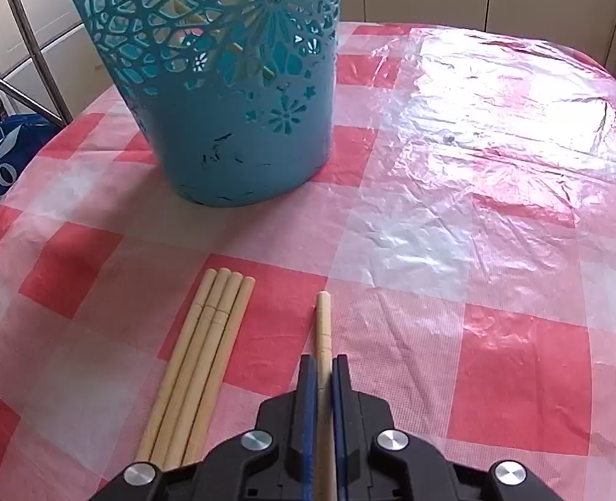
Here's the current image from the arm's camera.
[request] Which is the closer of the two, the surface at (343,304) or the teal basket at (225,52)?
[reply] the teal basket at (225,52)
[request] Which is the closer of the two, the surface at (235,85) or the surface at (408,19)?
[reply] the surface at (235,85)
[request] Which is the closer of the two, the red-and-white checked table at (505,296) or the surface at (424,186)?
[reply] the red-and-white checked table at (505,296)
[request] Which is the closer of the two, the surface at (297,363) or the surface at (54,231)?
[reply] the surface at (297,363)
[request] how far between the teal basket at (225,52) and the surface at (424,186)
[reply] ~11.5 cm
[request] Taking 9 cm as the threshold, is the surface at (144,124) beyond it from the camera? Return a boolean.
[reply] true
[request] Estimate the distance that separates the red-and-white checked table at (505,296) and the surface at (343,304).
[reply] ~6.8 cm
